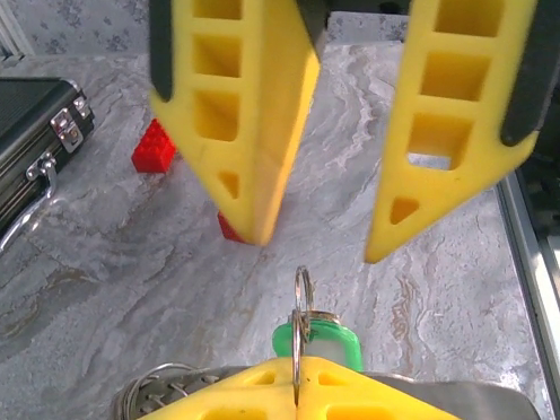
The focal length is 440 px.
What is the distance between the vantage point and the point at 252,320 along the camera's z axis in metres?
0.318

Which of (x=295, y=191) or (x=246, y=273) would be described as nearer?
(x=246, y=273)

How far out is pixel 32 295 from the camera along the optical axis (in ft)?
1.173

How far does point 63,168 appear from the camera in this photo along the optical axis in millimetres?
473

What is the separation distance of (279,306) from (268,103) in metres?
0.246

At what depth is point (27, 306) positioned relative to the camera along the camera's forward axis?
35.1 centimetres

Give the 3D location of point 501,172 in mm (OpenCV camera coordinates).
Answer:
(40, -7, 80)

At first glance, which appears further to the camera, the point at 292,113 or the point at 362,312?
the point at 362,312

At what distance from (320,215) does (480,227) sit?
13.0 cm

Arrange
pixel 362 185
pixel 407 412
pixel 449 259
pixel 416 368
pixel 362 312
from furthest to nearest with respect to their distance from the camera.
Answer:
pixel 362 185 → pixel 449 259 → pixel 362 312 → pixel 416 368 → pixel 407 412

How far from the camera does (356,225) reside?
36.9 cm

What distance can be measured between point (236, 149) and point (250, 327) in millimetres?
241

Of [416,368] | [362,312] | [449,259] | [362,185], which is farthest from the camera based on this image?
[362,185]

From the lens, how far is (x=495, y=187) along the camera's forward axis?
0.382m

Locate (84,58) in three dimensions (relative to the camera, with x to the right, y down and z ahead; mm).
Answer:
(-290, -225, 661)

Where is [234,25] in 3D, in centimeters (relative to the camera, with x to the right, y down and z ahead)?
(-0.9, -3.6, 8.7)

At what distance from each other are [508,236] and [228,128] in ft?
1.021

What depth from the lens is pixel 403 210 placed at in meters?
0.089

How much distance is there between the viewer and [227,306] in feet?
1.077

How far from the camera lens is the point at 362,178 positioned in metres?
0.408

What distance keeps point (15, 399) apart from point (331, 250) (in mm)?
247

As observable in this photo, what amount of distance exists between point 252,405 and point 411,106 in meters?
0.059

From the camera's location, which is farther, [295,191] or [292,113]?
[295,191]
